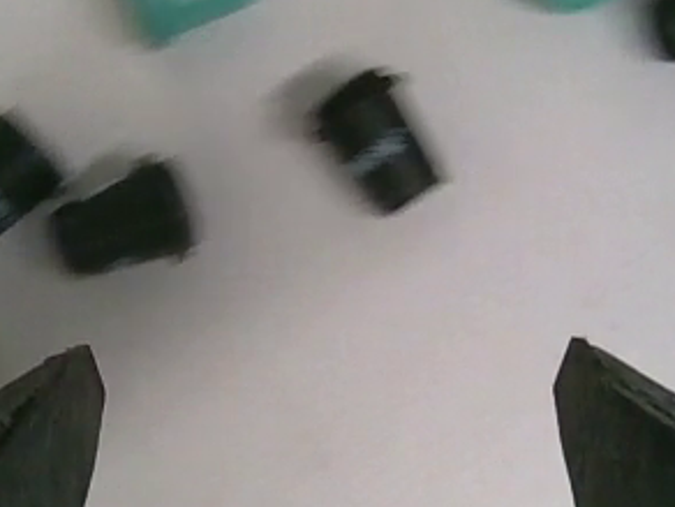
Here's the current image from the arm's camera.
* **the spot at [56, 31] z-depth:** 32.4cm
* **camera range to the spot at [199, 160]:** 31.5cm
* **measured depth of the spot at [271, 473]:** 29.2cm
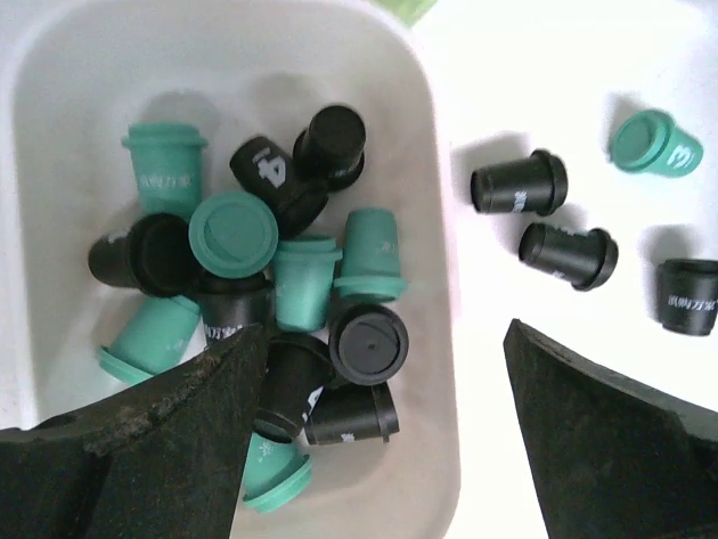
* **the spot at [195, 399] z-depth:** 9.4cm
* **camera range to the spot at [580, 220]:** 26.6cm
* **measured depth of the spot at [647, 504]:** 7.3cm
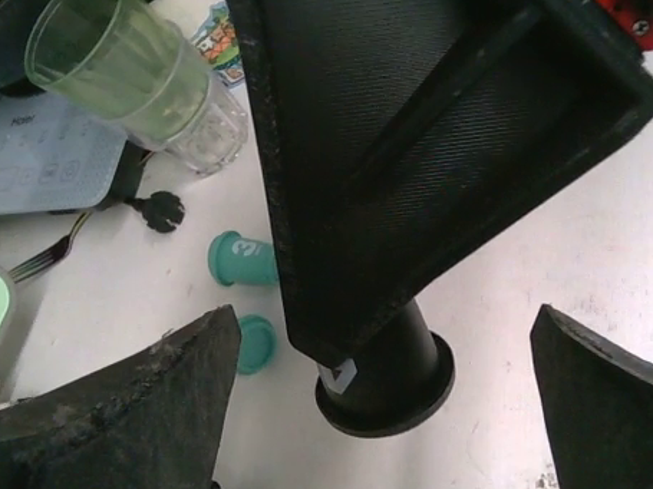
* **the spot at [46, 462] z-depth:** 6.7cm
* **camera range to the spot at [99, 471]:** 7.8cm
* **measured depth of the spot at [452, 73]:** 8.3cm
